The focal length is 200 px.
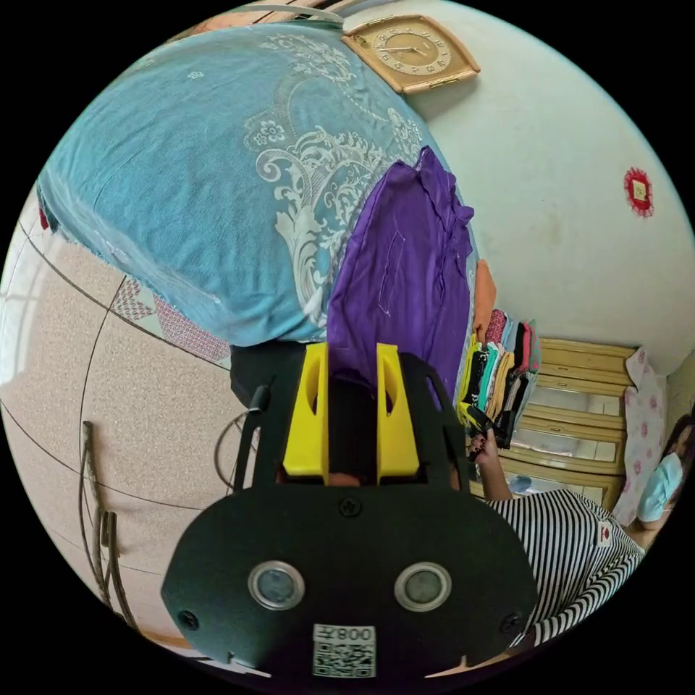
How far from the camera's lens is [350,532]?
0.041m

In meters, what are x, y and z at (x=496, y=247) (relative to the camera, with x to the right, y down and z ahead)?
(0.752, -0.545, 0.803)

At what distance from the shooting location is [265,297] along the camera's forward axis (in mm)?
176

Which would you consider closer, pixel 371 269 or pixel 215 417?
pixel 371 269

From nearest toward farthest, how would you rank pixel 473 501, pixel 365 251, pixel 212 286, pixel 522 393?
pixel 473 501 → pixel 212 286 → pixel 365 251 → pixel 522 393

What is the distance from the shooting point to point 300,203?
17.6cm

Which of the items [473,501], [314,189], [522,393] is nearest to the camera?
[473,501]

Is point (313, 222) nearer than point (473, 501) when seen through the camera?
No

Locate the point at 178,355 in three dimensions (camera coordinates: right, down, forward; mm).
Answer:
(-482, 6, 452)

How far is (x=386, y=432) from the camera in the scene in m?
0.073

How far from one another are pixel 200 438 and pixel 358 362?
63.3 centimetres

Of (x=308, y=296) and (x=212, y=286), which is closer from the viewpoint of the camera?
(x=212, y=286)

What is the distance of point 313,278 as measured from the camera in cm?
19.7

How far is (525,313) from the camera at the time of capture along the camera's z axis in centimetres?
111.4

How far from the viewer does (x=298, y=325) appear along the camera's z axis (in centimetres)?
21.1

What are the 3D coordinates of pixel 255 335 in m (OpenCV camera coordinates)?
(-0.107, -0.021, 0.217)

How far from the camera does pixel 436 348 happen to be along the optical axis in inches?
17.84

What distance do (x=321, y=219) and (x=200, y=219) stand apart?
129 millimetres

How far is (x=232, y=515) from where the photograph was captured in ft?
0.135

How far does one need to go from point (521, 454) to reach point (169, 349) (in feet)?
6.491

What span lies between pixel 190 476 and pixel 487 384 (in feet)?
3.748

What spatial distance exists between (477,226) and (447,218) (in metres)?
0.473

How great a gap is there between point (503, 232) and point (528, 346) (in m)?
0.732
